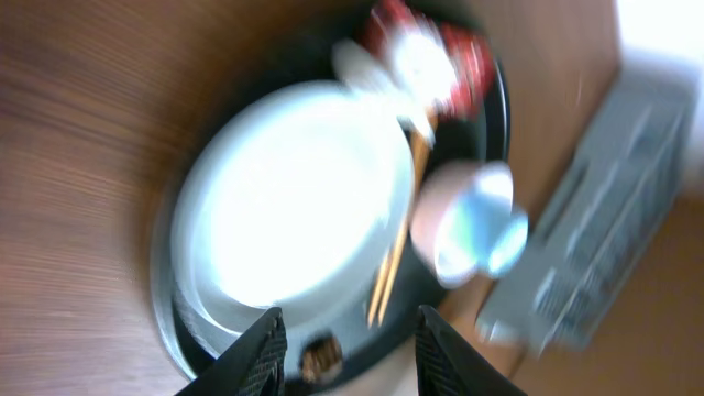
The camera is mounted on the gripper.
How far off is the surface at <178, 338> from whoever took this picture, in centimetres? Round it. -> 22 cm
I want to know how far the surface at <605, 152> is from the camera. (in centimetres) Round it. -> 56 cm
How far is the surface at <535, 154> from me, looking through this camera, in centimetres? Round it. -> 50 cm
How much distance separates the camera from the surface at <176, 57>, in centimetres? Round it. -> 18 cm
